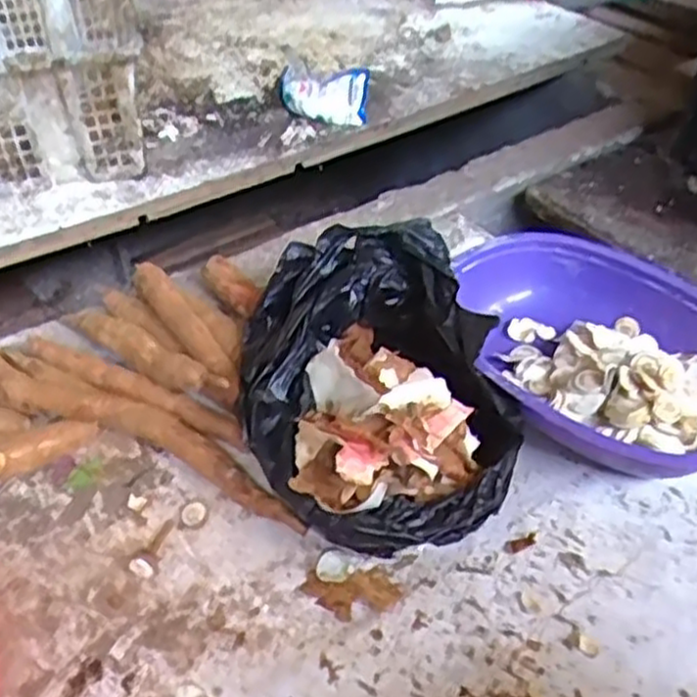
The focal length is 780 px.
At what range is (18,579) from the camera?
23.10 inches

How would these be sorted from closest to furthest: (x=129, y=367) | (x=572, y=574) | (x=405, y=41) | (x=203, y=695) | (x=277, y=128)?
(x=203, y=695), (x=572, y=574), (x=129, y=367), (x=277, y=128), (x=405, y=41)

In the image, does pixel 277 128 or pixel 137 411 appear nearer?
pixel 137 411

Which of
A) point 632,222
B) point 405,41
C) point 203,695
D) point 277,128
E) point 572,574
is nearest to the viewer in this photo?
point 203,695

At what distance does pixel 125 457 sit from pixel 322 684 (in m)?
0.273

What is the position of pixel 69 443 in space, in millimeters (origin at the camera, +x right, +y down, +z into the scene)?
(-240, 82, 671)

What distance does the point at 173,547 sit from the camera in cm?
60.5

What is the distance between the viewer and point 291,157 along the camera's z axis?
987 mm

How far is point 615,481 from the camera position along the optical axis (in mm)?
621

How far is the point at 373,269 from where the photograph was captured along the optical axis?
67.4 cm

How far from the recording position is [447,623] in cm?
54.4

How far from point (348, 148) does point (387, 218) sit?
0.153 meters

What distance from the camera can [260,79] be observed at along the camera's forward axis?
1.133m

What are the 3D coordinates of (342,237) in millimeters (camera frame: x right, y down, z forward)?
(-6, -98, 687)

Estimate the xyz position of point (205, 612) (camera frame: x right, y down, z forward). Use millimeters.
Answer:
(-104, 192, 565)

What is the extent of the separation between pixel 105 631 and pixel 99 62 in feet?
1.902

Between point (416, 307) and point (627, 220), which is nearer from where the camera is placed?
point (416, 307)

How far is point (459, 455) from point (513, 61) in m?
0.740

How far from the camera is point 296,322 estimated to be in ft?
2.113

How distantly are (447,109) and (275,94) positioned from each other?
0.804 ft

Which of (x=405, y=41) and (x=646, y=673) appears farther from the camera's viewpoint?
(x=405, y=41)

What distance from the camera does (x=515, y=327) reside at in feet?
2.472

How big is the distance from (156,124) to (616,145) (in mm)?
602
